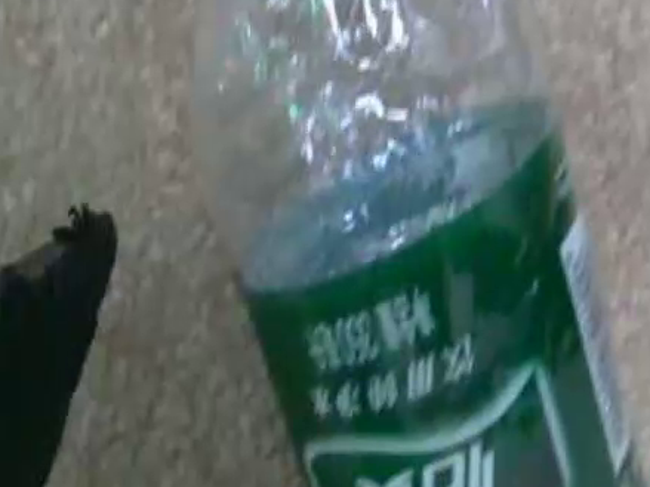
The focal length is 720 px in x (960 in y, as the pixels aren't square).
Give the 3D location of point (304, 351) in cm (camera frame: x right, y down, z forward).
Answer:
(-0.3, 1.2, 11.1)

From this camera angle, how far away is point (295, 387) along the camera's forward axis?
4.56 inches

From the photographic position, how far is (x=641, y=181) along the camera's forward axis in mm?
194

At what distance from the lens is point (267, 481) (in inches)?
6.35

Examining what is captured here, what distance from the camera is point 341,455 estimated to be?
0.371 feet

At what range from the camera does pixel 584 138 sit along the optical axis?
18.8cm

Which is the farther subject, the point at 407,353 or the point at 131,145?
the point at 131,145

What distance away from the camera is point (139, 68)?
5.97 inches

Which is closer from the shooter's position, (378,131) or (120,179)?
(378,131)

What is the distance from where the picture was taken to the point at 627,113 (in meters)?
0.19

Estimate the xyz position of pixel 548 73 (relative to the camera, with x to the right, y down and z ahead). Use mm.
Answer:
(58, -33, 184)

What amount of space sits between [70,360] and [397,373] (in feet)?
0.16

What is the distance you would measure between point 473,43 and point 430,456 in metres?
0.05

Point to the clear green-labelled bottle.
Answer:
[418, 329]

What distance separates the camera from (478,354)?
0.10 metres

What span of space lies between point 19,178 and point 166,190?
2.8 cm

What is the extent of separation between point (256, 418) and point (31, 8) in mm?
79
